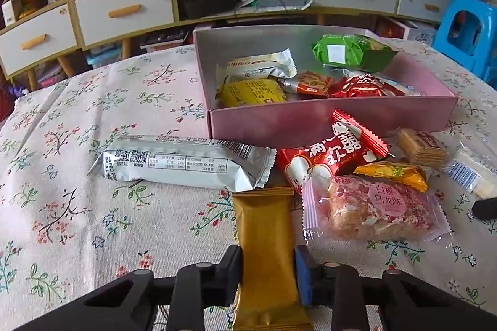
1. Would the long silver packet at 194,162 go between two walls 20 millimetres apart? Return a boolean.
false
2. How far is the pink box at 291,124 from where the picture was taken? (in millimeters) Just the number.
208
